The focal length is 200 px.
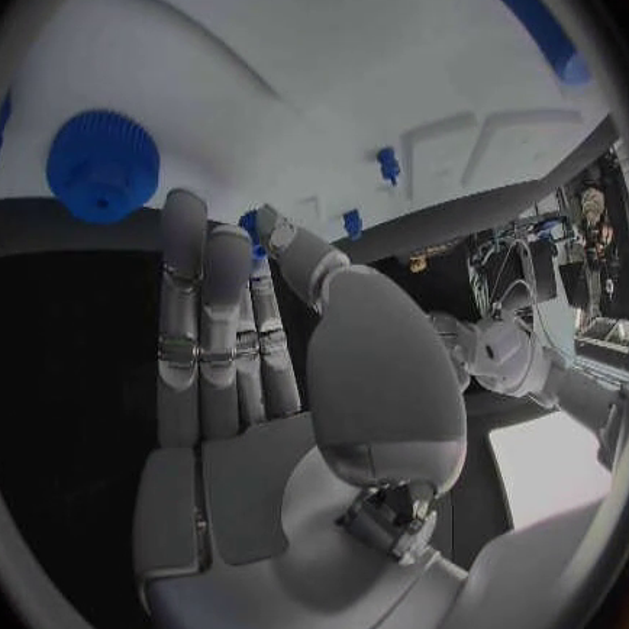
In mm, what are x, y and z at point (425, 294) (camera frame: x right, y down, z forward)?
(1499, -198, 2405)

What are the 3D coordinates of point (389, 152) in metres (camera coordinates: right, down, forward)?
(0.053, -0.089, 0.112)

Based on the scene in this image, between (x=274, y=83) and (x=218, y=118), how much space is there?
0.094ft

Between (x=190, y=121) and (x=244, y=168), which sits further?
(x=244, y=168)

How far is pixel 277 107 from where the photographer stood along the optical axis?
0.07 metres

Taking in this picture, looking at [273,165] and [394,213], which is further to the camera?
[394,213]

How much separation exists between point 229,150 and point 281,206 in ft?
0.26

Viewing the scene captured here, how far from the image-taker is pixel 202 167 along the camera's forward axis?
8.7 centimetres

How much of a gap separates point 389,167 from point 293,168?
0.07m

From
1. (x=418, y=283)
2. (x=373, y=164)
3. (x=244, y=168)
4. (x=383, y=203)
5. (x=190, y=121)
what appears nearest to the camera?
(x=190, y=121)

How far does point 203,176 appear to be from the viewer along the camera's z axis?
0.09m

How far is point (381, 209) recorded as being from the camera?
0.22m

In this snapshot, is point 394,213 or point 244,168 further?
point 394,213

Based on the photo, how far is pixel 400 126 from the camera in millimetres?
92

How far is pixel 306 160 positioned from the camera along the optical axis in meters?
0.11

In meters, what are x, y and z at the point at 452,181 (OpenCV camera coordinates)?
(0.148, -0.109, 0.159)

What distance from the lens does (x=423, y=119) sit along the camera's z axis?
0.09 m

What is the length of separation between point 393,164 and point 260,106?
9.3 centimetres

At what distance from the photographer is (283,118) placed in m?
0.07

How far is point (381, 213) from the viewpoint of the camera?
0.762 feet

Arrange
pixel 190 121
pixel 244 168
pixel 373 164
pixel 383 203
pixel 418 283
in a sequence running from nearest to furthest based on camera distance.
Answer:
pixel 190 121 < pixel 244 168 < pixel 373 164 < pixel 383 203 < pixel 418 283

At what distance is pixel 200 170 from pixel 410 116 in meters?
0.13

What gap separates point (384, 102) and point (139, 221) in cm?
18.4
